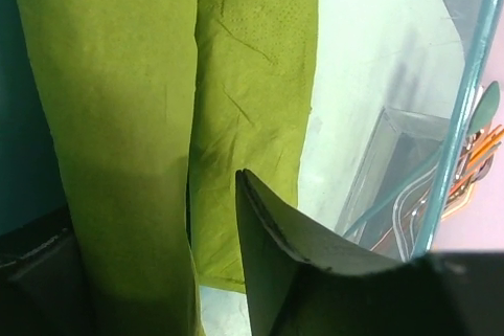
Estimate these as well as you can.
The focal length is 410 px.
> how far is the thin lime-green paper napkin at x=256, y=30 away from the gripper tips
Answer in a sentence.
Right now, the thin lime-green paper napkin at x=256, y=30 is 5.9 cm from the gripper tips.
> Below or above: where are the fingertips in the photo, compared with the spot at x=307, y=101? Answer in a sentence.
The fingertips appear below the spot at x=307, y=101 in the photo.
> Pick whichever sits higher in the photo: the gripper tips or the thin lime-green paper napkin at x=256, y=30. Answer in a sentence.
In the photo, the thin lime-green paper napkin at x=256, y=30 appears higher than the gripper tips.
